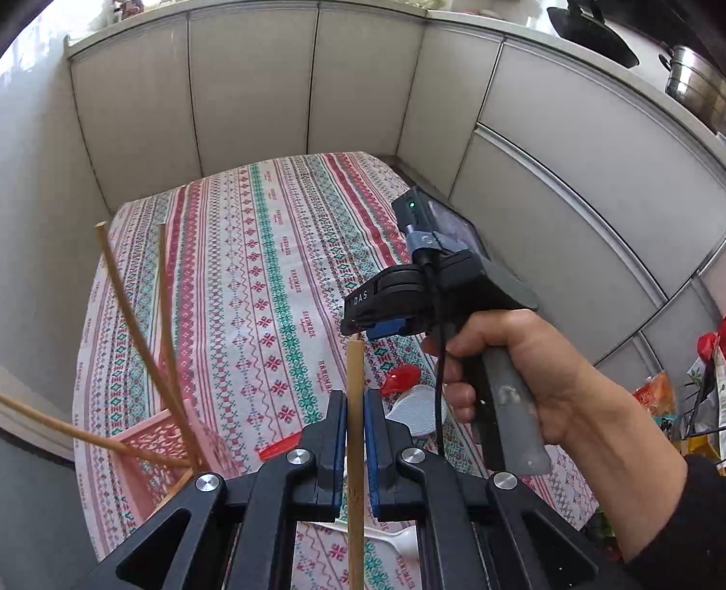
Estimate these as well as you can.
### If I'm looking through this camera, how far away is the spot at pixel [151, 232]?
39.7 centimeters.

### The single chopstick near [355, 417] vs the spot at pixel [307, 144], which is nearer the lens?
The single chopstick near [355, 417].

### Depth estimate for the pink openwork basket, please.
15.5 centimeters.

